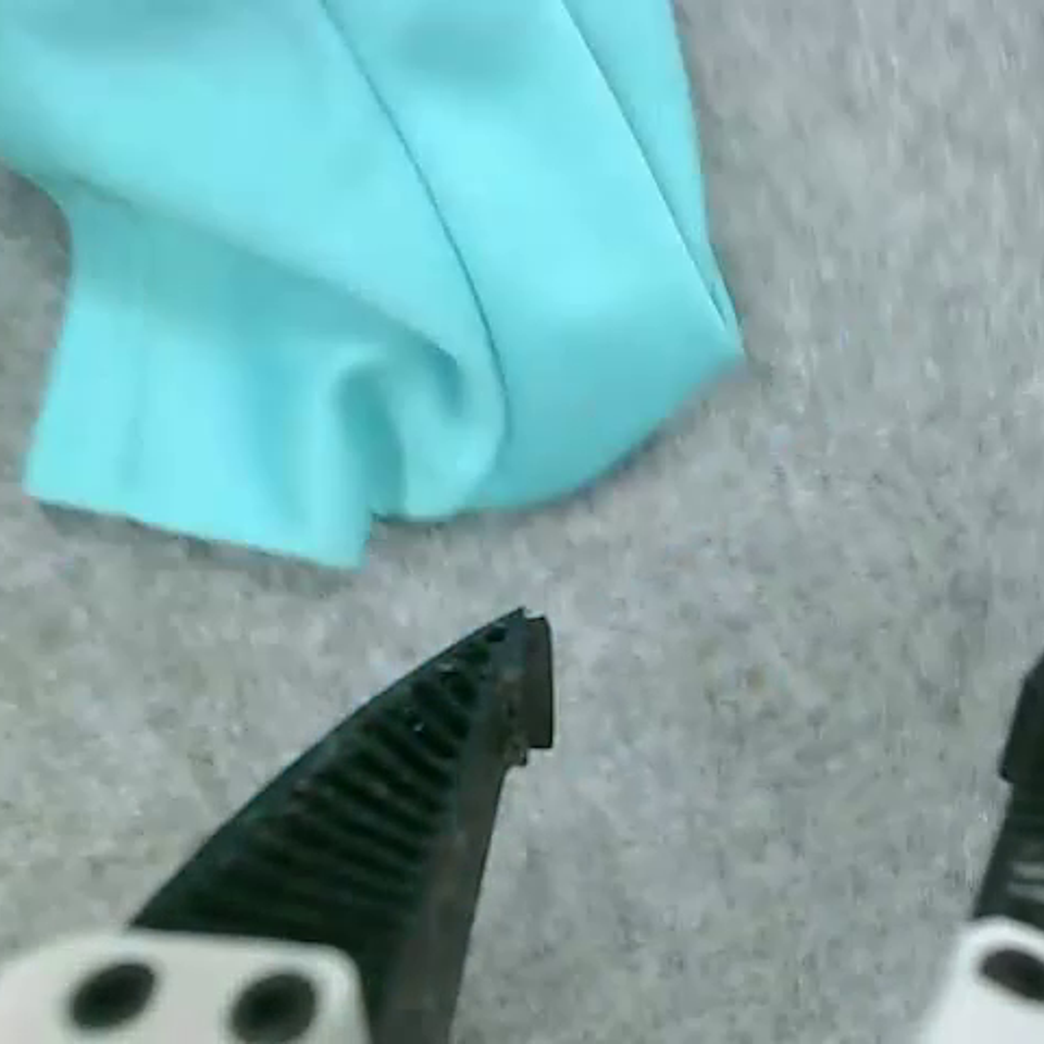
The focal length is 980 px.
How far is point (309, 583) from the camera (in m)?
0.211
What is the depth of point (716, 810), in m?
0.254
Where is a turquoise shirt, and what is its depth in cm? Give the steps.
Position in the image: (370, 262)
Opposite edges: (70, 282), (723, 282)
Span in pixels = 723 - 70 = 653 px
True span ≈ 13.1 cm
Distance = focal length × true span / span in pixels = 980 × 13.1 / 653 = 19.7 cm
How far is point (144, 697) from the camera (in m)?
0.206
